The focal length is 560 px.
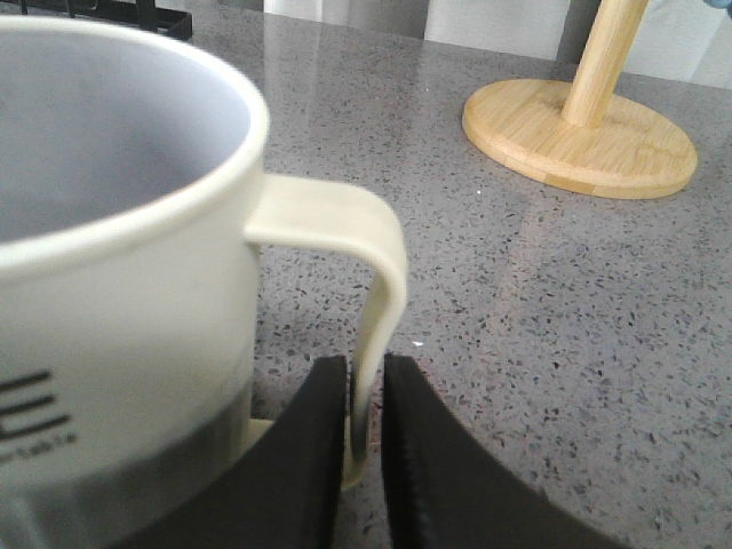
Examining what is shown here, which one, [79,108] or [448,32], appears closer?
[79,108]

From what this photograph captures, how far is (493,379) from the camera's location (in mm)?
182

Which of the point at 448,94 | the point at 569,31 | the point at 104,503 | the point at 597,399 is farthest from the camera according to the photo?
the point at 569,31

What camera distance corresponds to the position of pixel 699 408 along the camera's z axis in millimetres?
183

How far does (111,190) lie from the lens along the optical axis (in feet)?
0.416

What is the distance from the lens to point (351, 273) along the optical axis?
0.703ft

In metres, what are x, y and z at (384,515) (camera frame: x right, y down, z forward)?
(0.006, 0.064, 0.142)

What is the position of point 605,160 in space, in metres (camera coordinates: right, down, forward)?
(0.126, -0.052, 0.293)

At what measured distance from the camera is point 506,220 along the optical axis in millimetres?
257

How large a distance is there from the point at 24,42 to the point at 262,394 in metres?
0.105

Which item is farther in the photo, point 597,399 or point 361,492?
point 597,399

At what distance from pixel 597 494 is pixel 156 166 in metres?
0.140

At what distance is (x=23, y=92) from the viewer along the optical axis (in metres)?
0.116

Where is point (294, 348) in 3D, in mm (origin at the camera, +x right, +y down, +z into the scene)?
(-22, 28, 181)

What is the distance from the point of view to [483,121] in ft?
1.028

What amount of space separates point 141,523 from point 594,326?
165mm

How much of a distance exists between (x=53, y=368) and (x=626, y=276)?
0.726 feet

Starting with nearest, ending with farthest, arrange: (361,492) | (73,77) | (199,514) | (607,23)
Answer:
(199,514), (73,77), (361,492), (607,23)

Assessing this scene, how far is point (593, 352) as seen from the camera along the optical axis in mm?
197

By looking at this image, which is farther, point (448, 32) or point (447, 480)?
point (448, 32)

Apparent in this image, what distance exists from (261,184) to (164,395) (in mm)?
35

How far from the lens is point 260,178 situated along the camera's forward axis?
88 millimetres

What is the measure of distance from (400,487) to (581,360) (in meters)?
0.131
